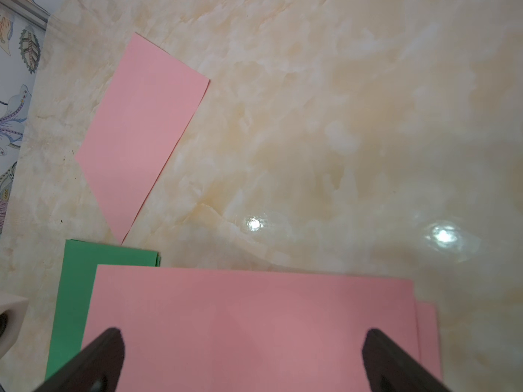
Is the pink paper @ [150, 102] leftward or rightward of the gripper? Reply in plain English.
Relative to the end effector, the pink paper @ [150, 102] falls on the left.

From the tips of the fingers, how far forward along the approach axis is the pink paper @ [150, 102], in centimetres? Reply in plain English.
The approach-axis offset between the TCP and the pink paper @ [150, 102] is 24.1 cm.

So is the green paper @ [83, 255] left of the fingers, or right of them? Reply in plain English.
Aligning the TCP with the green paper @ [83, 255] requires a shift to the left.

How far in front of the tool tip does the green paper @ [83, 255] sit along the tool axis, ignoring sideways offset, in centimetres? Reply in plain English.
Counting only the direction the gripper points, the green paper @ [83, 255] is ahead of the jaw tips by 18.3 cm.

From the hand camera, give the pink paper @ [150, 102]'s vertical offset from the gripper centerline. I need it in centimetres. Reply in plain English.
For the arm to point straight at the pink paper @ [150, 102], its up/down shift in the gripper's own frame is 5.7 cm up.

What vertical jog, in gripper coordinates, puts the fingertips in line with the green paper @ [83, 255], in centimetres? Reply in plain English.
The TCP, moving up or down in the tool frame to center on the green paper @ [83, 255], needs to go 10.1 cm down.

